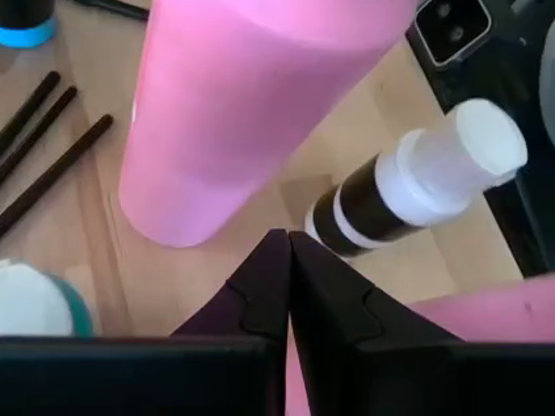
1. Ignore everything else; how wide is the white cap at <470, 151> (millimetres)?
34 millimetres
